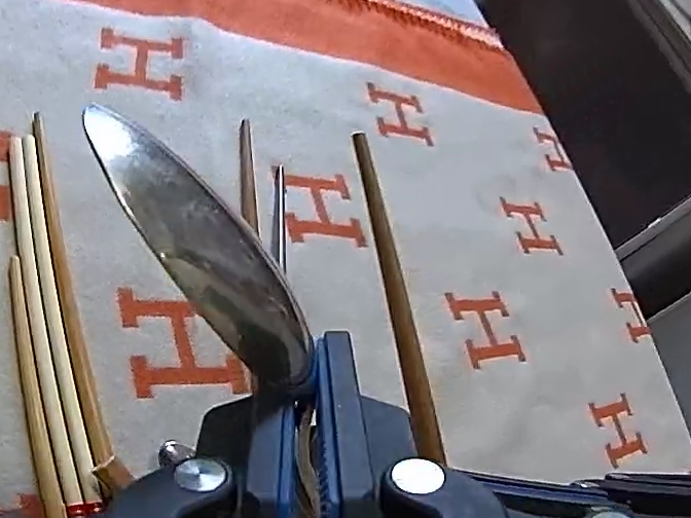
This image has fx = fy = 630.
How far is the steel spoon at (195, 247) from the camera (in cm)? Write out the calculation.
Actual size ≈ 1.5 cm
Edge pixels: (165, 269), (239, 216)
Size in pixels = √((239 - 165)² + (269 - 216)²) = 91 px
Distance = focal length × actual size / size in pixels = 630 × 1.5 / 91 = 10.4 cm
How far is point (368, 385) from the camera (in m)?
0.27
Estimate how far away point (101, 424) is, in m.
0.20
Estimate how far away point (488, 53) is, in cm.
53.7
